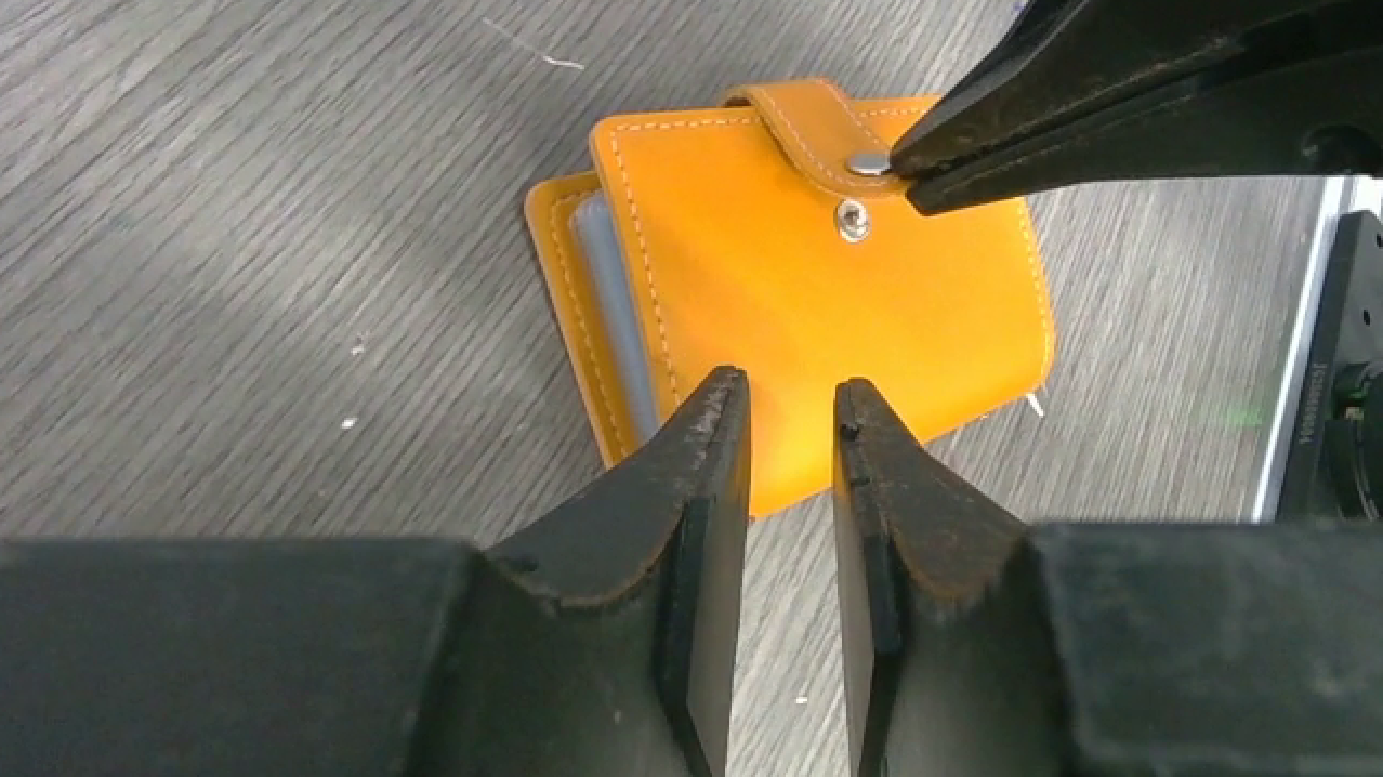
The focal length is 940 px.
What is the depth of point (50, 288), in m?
0.13
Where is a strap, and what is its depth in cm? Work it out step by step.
Position in the image: (832, 146)
Edges: (766, 83), (889, 193)
Apparent span = sqrt((889 - 766)**2 + (193 - 83)**2) = 165 px
Real span ~ 3.2 cm
Depth = focal length * real span / apparent span = 940 * 3.2 / 165 = 18.2 cm
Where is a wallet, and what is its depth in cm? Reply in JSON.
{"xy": [743, 252], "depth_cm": 16.8}
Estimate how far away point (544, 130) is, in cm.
17.7
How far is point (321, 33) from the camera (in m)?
0.16
